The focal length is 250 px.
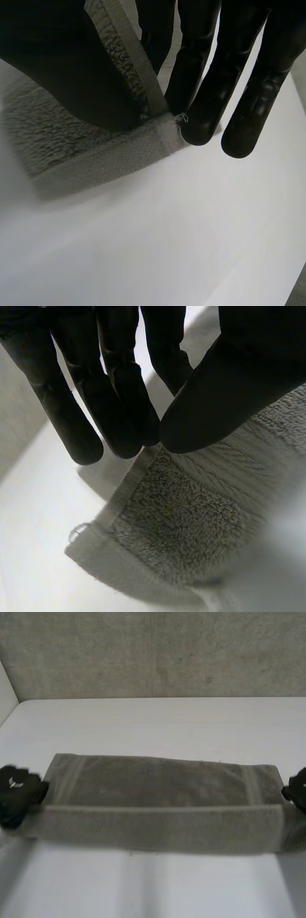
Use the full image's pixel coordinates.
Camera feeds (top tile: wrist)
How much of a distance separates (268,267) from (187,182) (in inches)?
8.89

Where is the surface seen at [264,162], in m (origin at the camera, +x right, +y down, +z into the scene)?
(0.203, 0.018, 0.449)

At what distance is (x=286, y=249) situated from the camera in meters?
0.441

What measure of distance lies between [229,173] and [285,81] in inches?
15.40

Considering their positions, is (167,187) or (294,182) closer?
(167,187)

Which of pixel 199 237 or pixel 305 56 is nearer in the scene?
pixel 199 237

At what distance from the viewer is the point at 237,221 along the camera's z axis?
36.1cm

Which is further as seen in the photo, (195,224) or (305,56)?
(305,56)

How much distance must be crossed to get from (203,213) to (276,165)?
24.3cm

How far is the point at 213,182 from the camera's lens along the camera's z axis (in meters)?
0.339

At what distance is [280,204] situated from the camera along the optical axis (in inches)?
17.87

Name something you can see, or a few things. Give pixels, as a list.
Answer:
- towel (87, 153)

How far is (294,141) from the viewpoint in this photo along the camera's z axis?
56.7 cm

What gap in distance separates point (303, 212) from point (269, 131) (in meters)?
0.189

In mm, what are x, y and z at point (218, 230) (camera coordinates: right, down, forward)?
(88, 103, 332)

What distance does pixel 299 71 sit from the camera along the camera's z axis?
2.072ft

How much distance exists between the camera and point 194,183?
31.5cm

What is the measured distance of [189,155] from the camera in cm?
31.8
